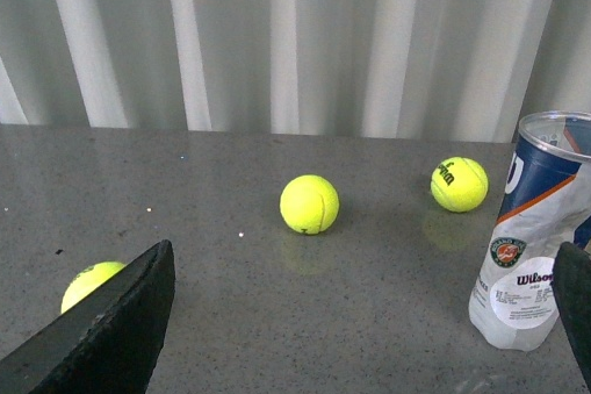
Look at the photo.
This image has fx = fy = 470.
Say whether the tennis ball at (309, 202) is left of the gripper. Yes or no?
Yes

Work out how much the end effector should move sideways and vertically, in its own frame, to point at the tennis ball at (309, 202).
Move 17 mm left and 220 mm down.

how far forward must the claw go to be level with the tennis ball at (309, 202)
The tennis ball at (309, 202): 340 mm.

